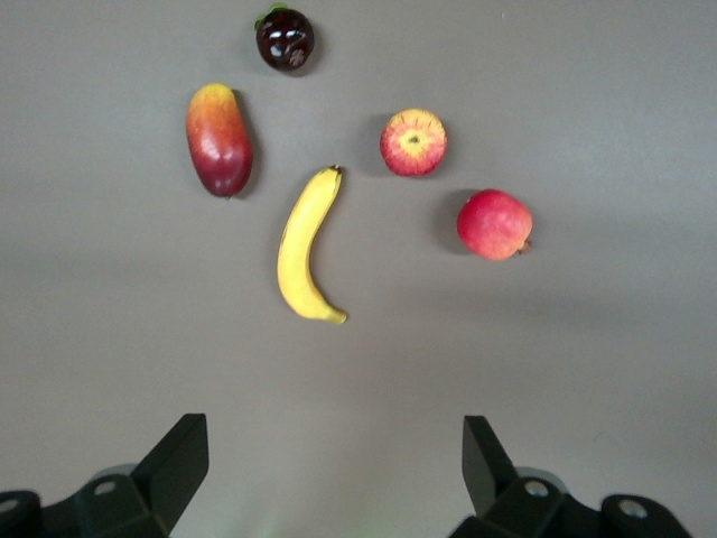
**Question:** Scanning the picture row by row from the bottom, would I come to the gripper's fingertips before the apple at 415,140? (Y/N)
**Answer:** Y.

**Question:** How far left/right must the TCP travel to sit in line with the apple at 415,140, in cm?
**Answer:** Roughly 6.4 cm to the right for the apple at 415,140.

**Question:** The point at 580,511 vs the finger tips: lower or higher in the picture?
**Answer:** In the picture, the point at 580,511 appears lower than the finger tips.

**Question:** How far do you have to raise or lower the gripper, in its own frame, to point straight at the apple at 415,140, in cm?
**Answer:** The up/down offset of the apple at 415,140 from the tool axis, in gripper coordinates, is 17.2 cm up.

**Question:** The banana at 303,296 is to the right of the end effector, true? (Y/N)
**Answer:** N

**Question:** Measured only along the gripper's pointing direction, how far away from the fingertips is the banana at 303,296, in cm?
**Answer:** About 35.6 cm, forward only.

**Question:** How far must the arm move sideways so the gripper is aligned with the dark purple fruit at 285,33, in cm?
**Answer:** Roughly 6.8 cm to the left.

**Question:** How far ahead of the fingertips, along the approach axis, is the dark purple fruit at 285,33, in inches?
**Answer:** About 11.6 in.

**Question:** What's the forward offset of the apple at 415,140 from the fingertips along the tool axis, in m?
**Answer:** Still 0.292 m.

